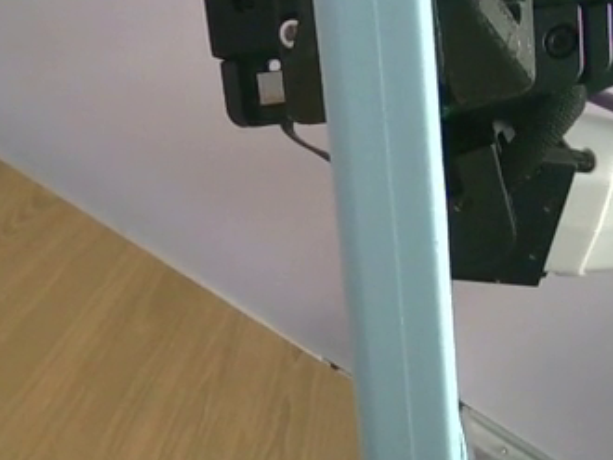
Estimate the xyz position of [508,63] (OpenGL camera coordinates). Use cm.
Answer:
(4.3, 3.5, -16.0)

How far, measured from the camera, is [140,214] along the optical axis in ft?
2.432

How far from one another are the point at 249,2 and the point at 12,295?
424mm

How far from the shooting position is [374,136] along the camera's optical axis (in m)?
0.081

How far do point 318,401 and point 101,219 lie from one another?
289 mm

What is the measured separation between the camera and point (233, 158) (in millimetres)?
702

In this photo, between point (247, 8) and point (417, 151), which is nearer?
point (417, 151)

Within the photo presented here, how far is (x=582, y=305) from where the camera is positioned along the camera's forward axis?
28.69 inches

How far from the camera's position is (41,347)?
52.6 centimetres

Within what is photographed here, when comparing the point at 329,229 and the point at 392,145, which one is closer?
the point at 392,145

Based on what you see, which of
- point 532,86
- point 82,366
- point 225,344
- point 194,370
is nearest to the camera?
point 532,86

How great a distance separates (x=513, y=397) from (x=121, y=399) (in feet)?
1.479

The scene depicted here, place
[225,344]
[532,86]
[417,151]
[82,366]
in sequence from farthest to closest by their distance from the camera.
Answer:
[225,344]
[82,366]
[532,86]
[417,151]

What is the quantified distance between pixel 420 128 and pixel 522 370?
0.744m

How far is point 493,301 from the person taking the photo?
0.742m

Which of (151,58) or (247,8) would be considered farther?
(151,58)

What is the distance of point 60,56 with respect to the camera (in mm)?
677

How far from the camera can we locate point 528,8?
16.8 centimetres

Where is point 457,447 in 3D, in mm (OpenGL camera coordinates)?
(18, -26, -86)

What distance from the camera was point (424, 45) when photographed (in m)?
0.080

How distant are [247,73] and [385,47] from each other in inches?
5.08

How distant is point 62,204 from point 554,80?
55.9 centimetres

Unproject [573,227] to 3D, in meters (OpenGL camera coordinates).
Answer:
(0.107, 0.001, -0.300)
